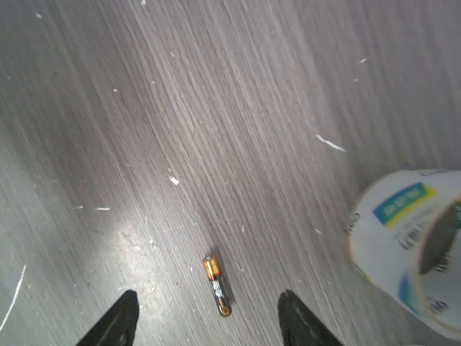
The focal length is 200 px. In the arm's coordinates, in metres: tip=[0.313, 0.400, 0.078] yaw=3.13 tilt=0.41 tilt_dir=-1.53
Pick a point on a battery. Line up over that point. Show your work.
Battery: pixel (209, 262)
Going straight down, the gripper lands at: (209, 249)
Offset right in the image ≈ 0.001 m
Offset up in the image ≈ -0.006 m
Image right, in the arm's axes = (cos(yaw), sin(yaw)) = (cos(3.13), sin(3.13)) = (-1.000, 0.012)
Image up, in the arm's axes = (-sin(yaw), cos(yaw)) = (-0.012, -1.000)
Move = offset right · image right + offset up · image up = 0.001 · (-1.000, 0.012) + (-0.006) · (-0.012, -1.000) = (-0.001, 0.006) m
Target = tip + move = (0.313, 0.400) + (-0.001, 0.006) = (0.312, 0.406) m
Length of the move = √((-0.001)² + 0.006²) = 0.006 m
Lined up before moving (within 0.02 m)? 0.006 < 0.02, so yes
